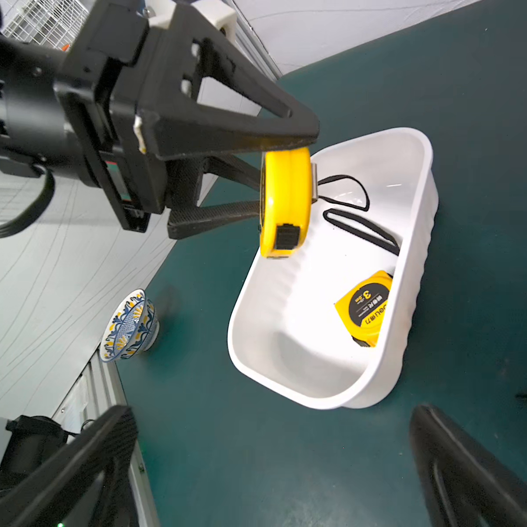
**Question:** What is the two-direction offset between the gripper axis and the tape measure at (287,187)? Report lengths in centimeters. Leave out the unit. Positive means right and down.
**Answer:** (0.7, -5.3)

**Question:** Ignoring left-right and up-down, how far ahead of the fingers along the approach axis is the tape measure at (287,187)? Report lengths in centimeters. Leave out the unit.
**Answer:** 7.8

